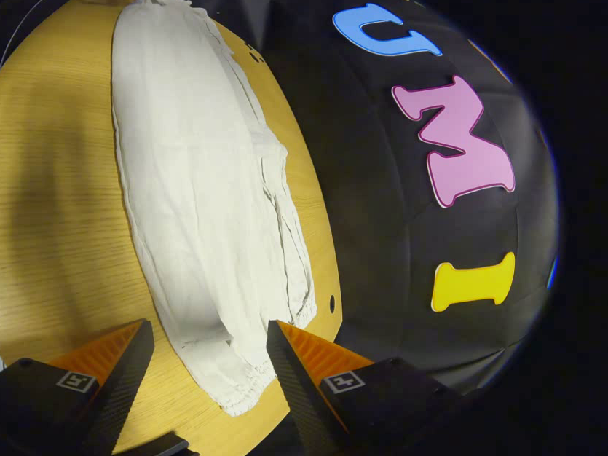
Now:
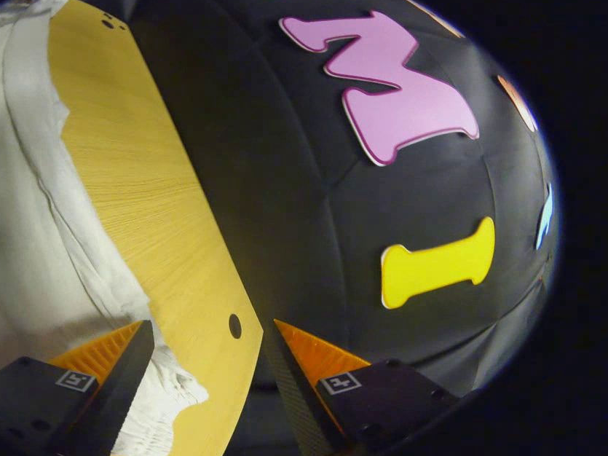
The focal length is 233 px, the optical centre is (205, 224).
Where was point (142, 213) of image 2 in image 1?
[307, 217]
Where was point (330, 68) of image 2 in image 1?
[422, 135]
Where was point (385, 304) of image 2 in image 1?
[433, 308]
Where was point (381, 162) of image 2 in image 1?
[444, 205]
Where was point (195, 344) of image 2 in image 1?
[318, 301]
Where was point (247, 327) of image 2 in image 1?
[337, 307]
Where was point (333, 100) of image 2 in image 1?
[421, 159]
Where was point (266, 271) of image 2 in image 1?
[359, 271]
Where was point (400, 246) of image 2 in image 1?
[448, 264]
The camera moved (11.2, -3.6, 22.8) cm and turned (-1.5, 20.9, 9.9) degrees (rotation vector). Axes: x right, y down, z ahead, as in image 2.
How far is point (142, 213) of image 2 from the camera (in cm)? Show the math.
Same point in image 1: (307, 217)
Lens distortion: too large to triangulate
Depth ≈ 28.9 cm
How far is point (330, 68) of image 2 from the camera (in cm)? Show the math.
Same point in image 1: (422, 135)
Lens distortion: too large to triangulate
Depth ≈ 28.2 cm
